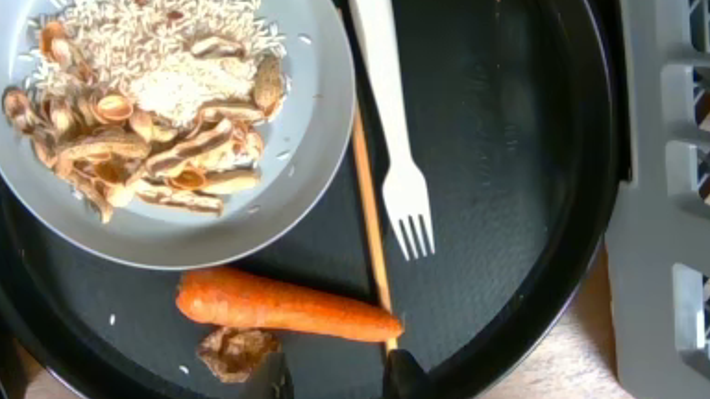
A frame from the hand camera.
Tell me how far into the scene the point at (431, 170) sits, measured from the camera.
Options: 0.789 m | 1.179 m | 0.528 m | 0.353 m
0.353 m
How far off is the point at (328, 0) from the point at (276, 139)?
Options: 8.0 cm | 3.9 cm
8.0 cm
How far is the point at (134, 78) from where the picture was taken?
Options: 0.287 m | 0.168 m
0.287 m
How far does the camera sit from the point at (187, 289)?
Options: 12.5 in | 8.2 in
12.5 in
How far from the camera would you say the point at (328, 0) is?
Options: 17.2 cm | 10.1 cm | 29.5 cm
29.5 cm
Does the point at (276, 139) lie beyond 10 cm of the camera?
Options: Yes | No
Yes
